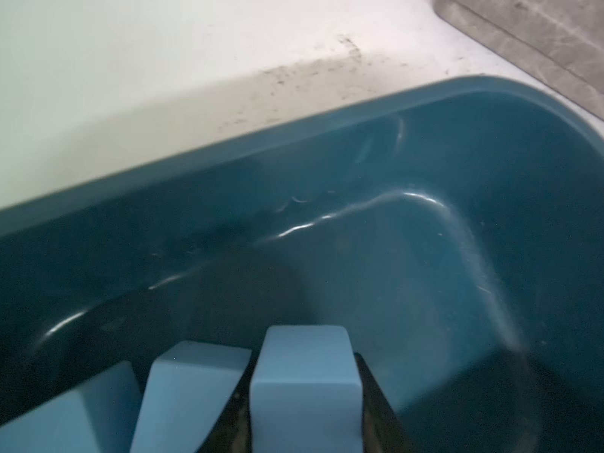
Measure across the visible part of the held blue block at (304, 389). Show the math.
Real size: about 3.1 cm
Edge pixels: (249, 389), (362, 389)
Size in the image = 362 - 249 = 113 px
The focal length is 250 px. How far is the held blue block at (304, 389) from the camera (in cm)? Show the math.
Depth = focal length * real size / size in the image = 250 * 3.1 / 113 = 6.9 cm
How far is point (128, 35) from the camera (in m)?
0.136
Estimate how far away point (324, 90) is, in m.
0.148
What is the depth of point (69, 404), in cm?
7.6
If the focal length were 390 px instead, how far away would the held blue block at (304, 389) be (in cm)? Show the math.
Depth = focal length * real size / size in the image = 390 * 3.1 / 113 = 10.7 cm
